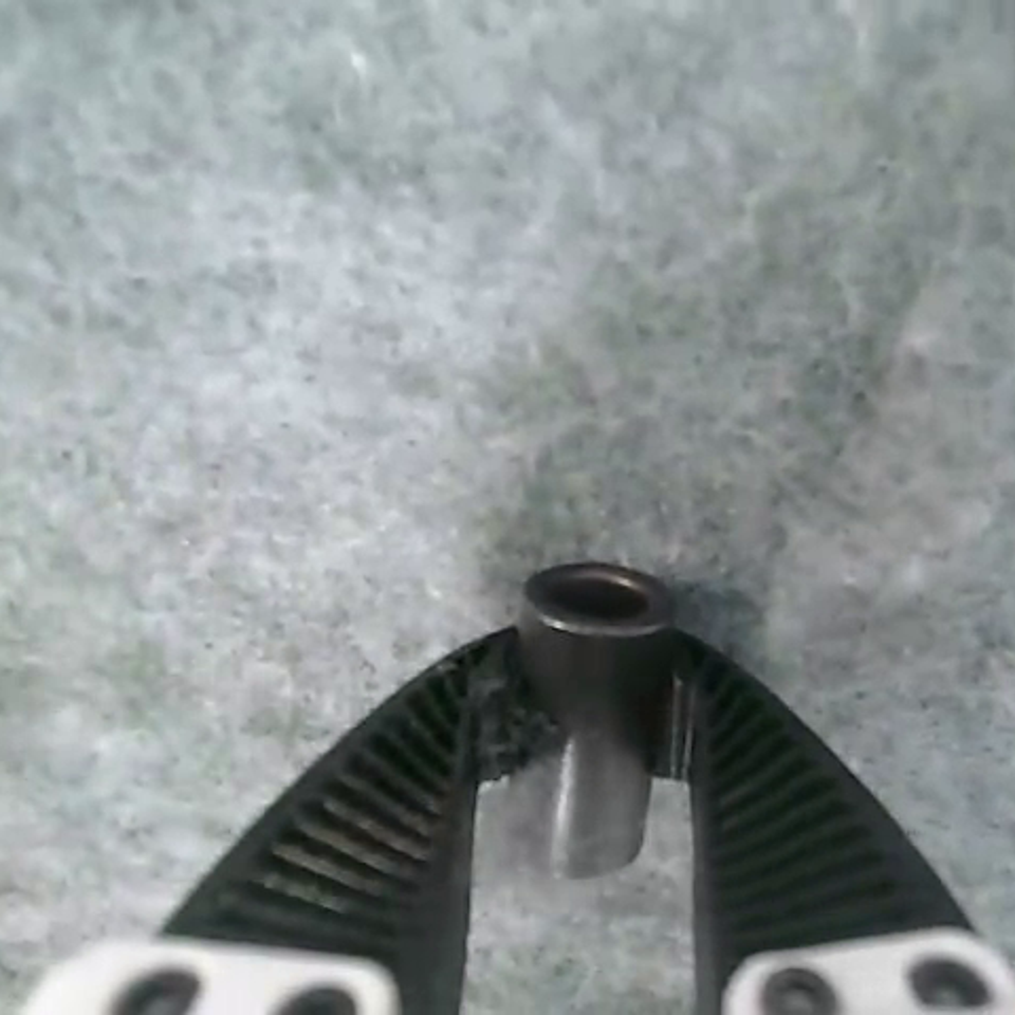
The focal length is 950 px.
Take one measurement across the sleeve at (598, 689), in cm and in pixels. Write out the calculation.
Real size: about 3.9 cm
Edges: (598, 565), (598, 874)
Apparent size = 874 - 565 = 309 px
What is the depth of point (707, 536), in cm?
11.9
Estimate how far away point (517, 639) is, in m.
0.117
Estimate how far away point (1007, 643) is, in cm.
12.3
